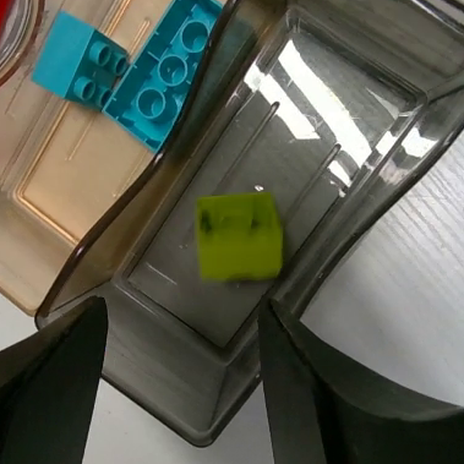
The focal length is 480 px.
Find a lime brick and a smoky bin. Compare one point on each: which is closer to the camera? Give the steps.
Lime brick: pixel (239, 236), depth ~ 19.8 cm
Smoky bin: pixel (447, 114), depth ~ 15.1 cm
Depths: 15.1 < 19.8
Closer to the camera: smoky bin
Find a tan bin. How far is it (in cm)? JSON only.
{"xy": [43, 212], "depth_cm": 24.9}
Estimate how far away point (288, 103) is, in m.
0.21
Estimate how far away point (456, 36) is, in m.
0.14
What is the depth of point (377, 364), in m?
0.22
